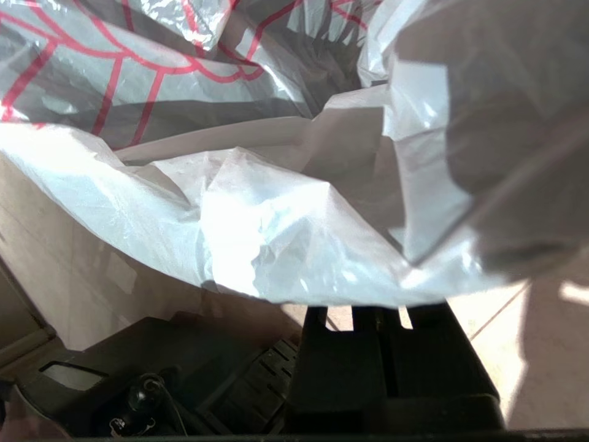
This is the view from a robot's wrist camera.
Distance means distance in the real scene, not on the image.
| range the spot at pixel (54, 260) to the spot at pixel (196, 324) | 0.409 m |
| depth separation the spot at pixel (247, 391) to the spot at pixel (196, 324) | 0.196 m |
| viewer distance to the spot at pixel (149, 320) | 0.626 m |
